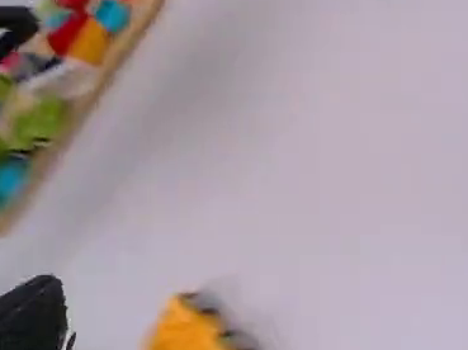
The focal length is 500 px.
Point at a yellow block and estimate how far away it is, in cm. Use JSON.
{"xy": [89, 48], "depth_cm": 61.0}
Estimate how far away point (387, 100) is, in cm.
37.1
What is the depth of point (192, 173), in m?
0.46
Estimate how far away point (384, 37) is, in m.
0.40
